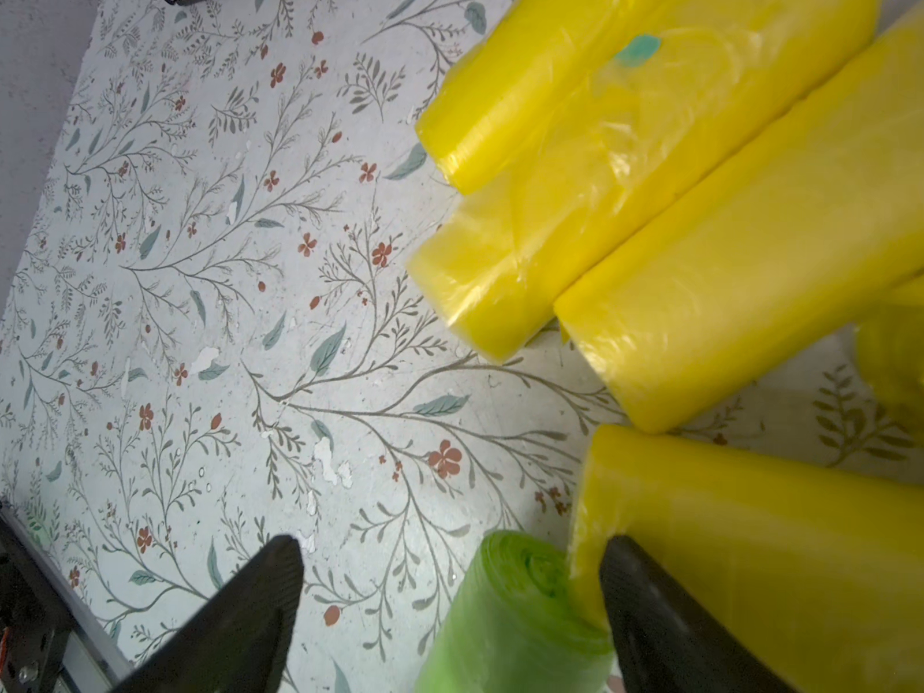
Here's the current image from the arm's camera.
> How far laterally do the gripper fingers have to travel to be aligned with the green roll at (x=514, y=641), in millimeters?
right by 16
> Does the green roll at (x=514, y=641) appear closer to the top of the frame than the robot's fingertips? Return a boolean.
False
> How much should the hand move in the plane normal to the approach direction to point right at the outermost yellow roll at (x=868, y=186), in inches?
right by 3.6, then up by 3.1
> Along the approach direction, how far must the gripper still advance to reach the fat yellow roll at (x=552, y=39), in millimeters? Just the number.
99
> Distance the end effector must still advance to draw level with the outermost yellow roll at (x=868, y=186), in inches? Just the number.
1.1
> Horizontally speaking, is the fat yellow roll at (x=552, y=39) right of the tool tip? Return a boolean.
True
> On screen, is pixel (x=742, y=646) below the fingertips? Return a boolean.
True
